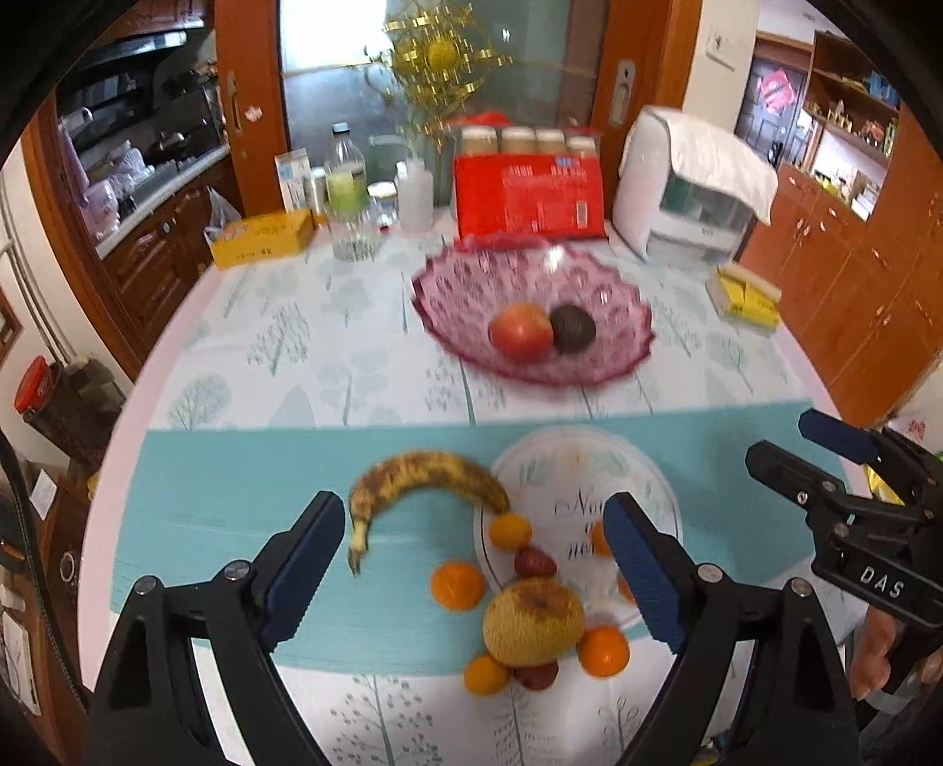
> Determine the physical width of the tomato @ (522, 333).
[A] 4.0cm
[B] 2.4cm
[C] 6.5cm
C
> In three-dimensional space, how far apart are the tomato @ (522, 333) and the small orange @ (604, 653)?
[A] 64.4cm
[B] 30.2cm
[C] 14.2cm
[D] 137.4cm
B
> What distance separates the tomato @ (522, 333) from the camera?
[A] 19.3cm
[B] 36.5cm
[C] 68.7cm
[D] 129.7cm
B
